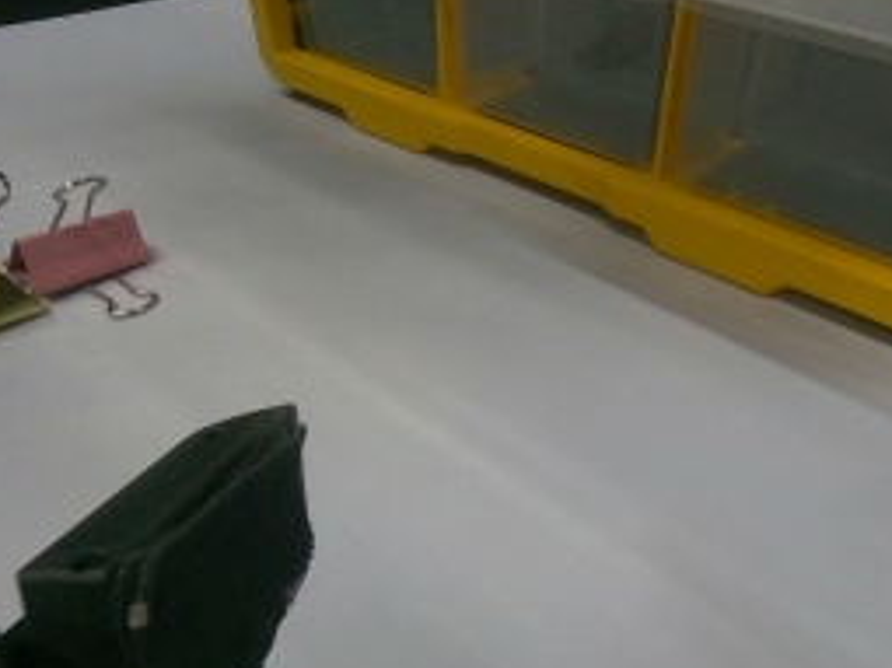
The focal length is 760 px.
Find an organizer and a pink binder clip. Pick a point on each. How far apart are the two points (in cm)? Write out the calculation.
Organizer: pixel (816, 155), depth: about 26.5 cm
Pink binder clip: pixel (85, 253), depth: about 28.0 cm
Difference in the image plane: about 26.7 cm
Depth difference = 28.0 - 26.5 = 1.5 cm
Distance = sqrt(difference in the image plane^2 + depth difference^2) = sqrt(26.7^2 + 1.5^2) = 26.7 cm
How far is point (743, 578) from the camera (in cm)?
19.5
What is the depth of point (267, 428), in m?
0.087
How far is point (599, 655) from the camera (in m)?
0.178
